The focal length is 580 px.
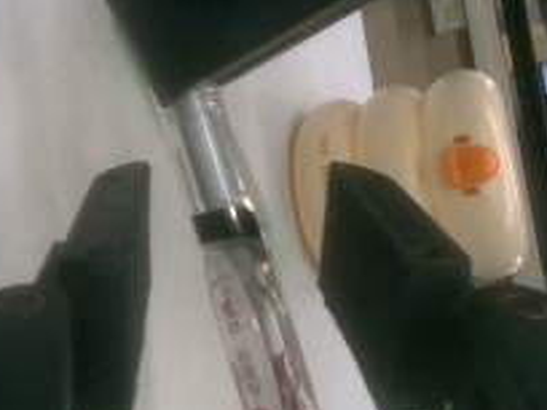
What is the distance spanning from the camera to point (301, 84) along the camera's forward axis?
34.2 cm

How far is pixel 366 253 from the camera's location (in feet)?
0.28

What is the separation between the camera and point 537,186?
1.18 m

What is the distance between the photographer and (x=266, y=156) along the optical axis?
0.28 metres

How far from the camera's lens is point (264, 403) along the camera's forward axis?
0.351ft

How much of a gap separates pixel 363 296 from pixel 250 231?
2.1 centimetres

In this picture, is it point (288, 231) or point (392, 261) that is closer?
point (392, 261)

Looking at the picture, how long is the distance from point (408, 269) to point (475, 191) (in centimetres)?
20.1

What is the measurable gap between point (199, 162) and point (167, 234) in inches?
3.97

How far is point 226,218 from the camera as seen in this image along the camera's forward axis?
0.320ft

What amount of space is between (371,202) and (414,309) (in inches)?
0.70

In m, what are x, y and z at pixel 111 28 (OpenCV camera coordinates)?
(-0.052, -0.056, 0.178)

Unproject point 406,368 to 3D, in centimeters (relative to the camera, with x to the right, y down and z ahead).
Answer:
(1.7, 2.1, 8.0)

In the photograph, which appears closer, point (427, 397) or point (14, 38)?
point (427, 397)

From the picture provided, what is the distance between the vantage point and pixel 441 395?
8.2cm

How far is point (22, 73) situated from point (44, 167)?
0.081 feet

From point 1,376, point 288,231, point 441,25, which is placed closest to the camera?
point 1,376

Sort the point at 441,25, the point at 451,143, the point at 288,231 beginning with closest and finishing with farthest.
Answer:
the point at 451,143 → the point at 288,231 → the point at 441,25

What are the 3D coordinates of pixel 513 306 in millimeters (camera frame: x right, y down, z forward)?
(27, 12, 73)

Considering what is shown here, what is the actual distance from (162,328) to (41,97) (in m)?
0.08

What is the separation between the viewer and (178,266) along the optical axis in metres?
0.20

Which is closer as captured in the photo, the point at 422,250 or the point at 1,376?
the point at 1,376

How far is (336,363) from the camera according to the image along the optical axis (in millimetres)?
331
